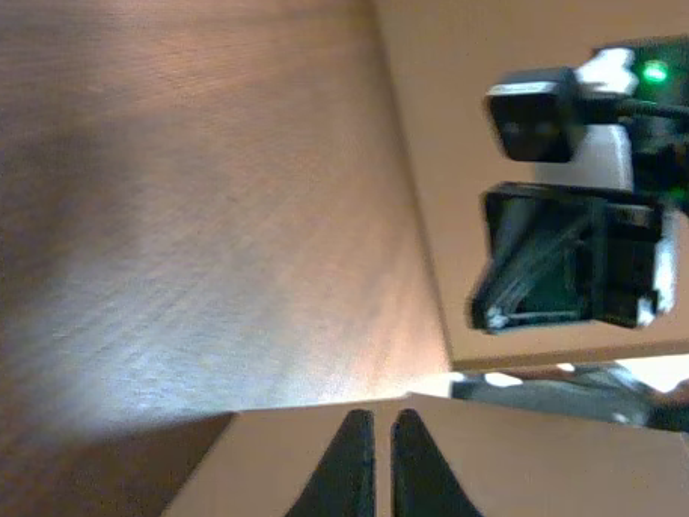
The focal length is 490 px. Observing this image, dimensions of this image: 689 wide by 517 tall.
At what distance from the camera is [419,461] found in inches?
2.72

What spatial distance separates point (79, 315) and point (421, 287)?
66.7 cm

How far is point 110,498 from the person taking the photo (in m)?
0.20

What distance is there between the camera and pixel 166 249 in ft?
0.82

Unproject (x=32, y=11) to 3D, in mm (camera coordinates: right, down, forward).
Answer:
(-121, -96, 202)

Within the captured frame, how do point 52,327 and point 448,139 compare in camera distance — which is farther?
point 448,139

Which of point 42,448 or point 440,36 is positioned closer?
point 42,448

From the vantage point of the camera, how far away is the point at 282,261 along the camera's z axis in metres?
0.36

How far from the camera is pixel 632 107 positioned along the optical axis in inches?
10.20

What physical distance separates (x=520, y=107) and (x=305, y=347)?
0.23m

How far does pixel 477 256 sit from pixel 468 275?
0.148 ft

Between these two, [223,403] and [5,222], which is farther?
[223,403]

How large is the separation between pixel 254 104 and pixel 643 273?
0.28 metres

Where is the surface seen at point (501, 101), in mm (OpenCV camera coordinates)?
(78, -77, 235)

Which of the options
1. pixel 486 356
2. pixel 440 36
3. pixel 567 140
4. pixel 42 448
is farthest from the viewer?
pixel 486 356

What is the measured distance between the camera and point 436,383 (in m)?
0.82

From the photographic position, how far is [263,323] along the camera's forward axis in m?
0.33

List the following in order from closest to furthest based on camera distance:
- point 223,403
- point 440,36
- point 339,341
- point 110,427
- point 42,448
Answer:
point 42,448
point 110,427
point 223,403
point 339,341
point 440,36

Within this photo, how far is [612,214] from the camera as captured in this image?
0.24m

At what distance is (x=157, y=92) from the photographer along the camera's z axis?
0.26 metres

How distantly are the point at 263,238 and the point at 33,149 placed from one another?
0.16 metres

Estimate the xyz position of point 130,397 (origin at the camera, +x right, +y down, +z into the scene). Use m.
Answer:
(-0.090, 0.059, 0.216)

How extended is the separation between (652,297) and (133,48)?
288mm
